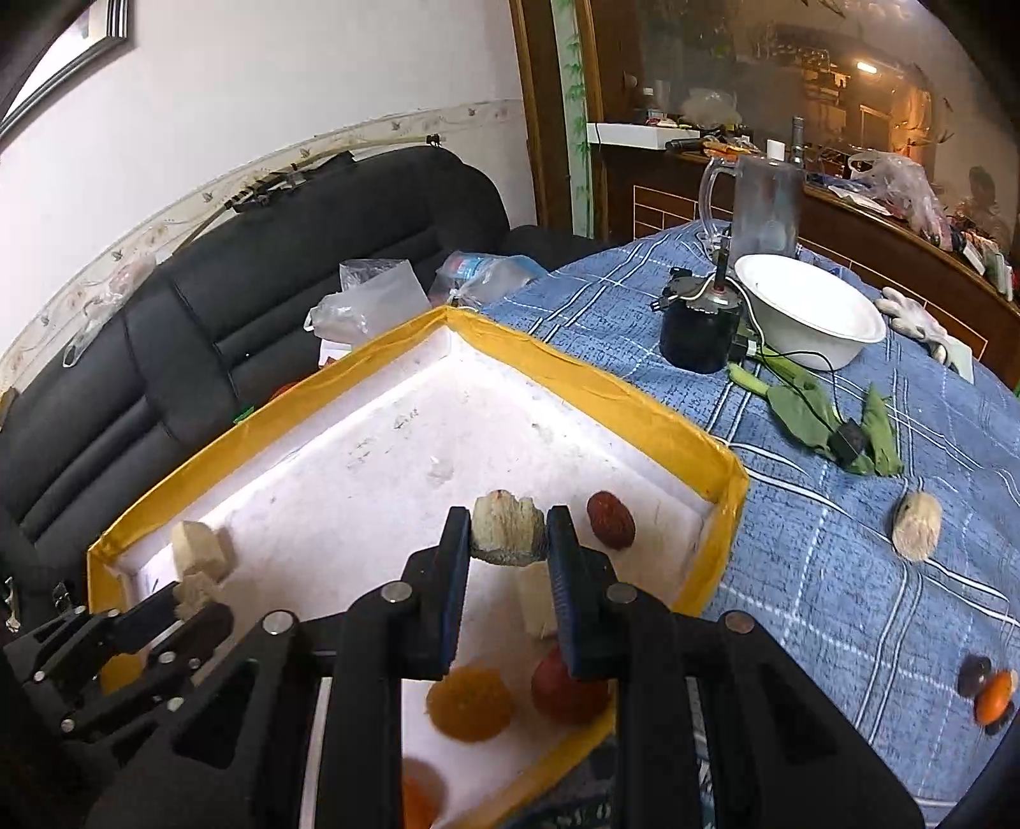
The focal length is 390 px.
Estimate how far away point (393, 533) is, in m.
0.191
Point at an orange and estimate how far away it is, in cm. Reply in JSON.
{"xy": [471, 703], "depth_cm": 11.1}
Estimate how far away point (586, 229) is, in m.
1.235
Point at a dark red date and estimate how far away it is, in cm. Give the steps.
Location: (610, 517)
Edge pixels: (592, 527), (631, 513)
Span in pixels = √((631 - 592)² + (527 - 513)²) = 41 px
Physical span ≈ 2.0 cm
Distance = focal length · physical span / span in pixels = 390 · 2.0 / 41 = 19.0 cm
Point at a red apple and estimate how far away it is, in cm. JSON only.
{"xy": [568, 692], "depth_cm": 11.5}
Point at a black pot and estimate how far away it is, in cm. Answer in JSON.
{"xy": [697, 335], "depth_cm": 24.3}
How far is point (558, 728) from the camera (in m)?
0.119
